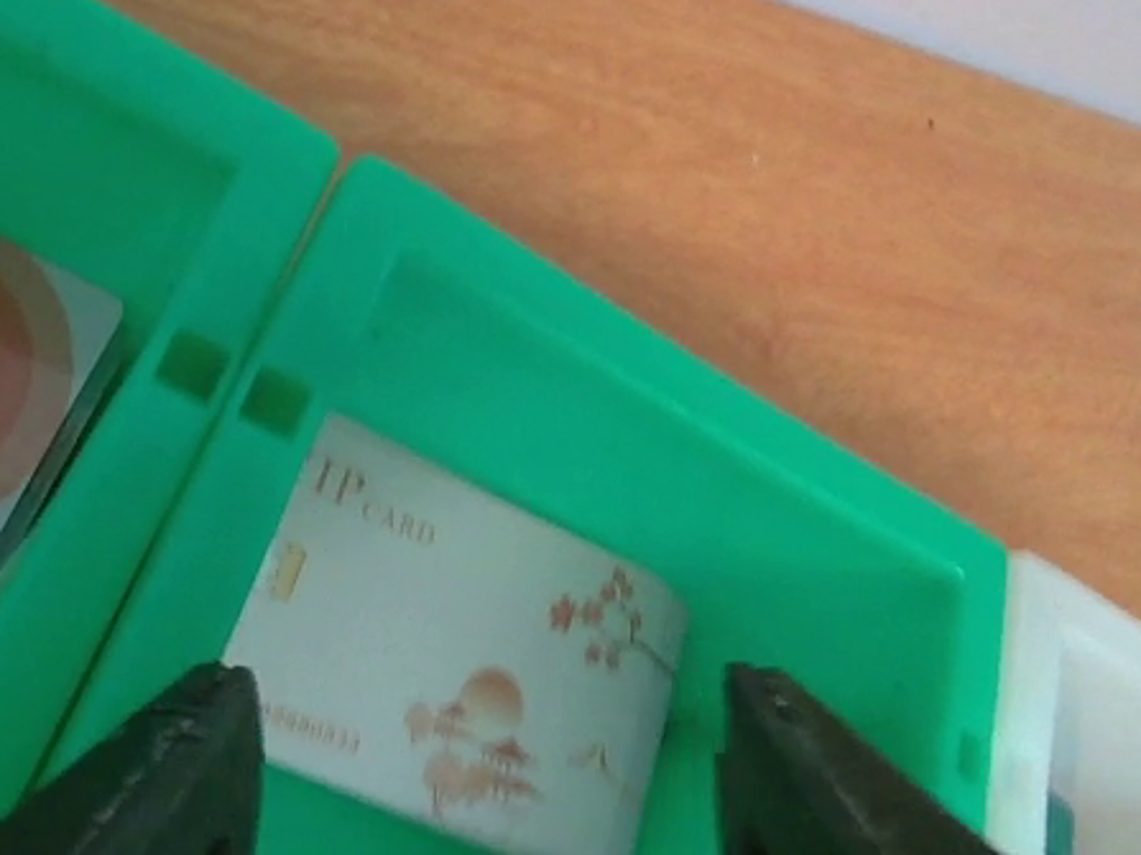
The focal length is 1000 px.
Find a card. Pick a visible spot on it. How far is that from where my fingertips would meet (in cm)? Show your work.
Where the fingertips would meet: at (488, 721), depth ≈ 9.5 cm
Card: at (465, 667), depth ≈ 17.3 cm
Forward = object depth - fingertip depth = 17.3 - 9.5 = 7.8 cm
Right of the fingertips ≈ -0.3 cm
Down from the fingertips ≈ 1.8 cm
Straight-line distance = √(forward² + right² + down²) = √(7.8² + (-0.3)² + 1.8²) = 8.0 cm
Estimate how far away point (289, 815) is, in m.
0.171
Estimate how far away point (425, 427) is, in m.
0.169
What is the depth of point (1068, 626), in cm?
15.9
